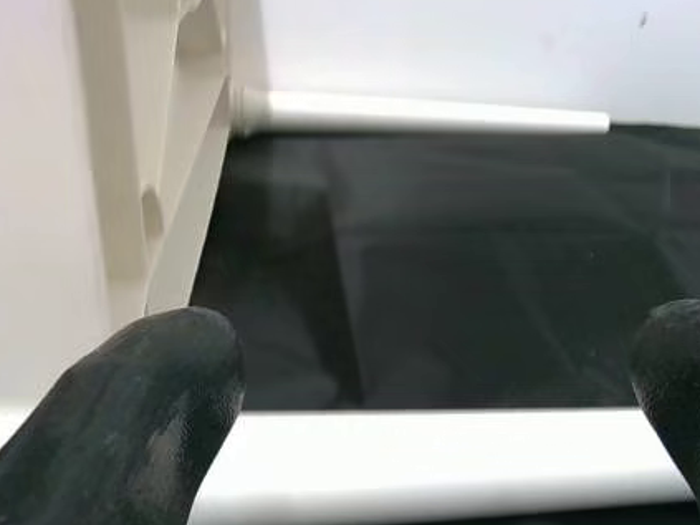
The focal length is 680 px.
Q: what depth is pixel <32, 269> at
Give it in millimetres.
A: 178
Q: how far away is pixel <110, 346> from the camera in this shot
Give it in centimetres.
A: 7.8
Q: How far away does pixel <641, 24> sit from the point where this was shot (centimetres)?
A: 70.3
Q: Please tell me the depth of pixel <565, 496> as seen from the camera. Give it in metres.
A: 0.214
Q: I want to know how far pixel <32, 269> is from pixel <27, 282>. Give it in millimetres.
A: 4
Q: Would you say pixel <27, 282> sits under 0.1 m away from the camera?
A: No.
